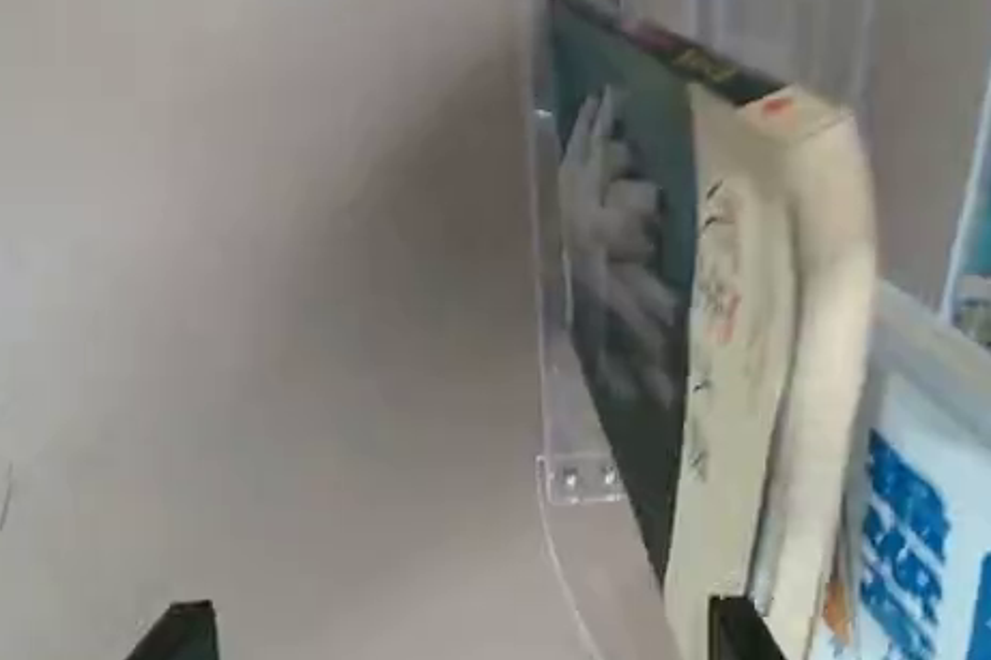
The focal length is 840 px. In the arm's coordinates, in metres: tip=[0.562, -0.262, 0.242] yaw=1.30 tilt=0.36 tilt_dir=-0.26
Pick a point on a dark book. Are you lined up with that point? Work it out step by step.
Dark book: pixel (626, 276)
Going straight down, the gripper lands at: (495, 189)
Gap right in the picture ≈ 0.045 m
Gap up in the picture ≈ 0.005 m, ignoring height (the point only appears below the landing spot because of the viewpoint)
Picture right, in the arm's axes = (cos(yaw), sin(yaw)) = (cos(1.30), sin(1.30)) = (0.267, 0.964)
Picture up, in the arm's axes = (-sin(yaw), cos(yaw)) = (-0.964, 0.267)
Move = gap right * picture right + gap up * picture up = 0.045 * (0.267, 0.964) + 0.005 * (-0.964, 0.267) = (0.007, 0.045) m
Goal = tip + move = (0.562, -0.262) + (0.007, 0.045) = (0.569, -0.217) m
Distance to move = sqrt(0.007^2 + 0.045^2) = 0.046 m
Lined up (within 0.02 m)? 0.046 >= 0.02, so no
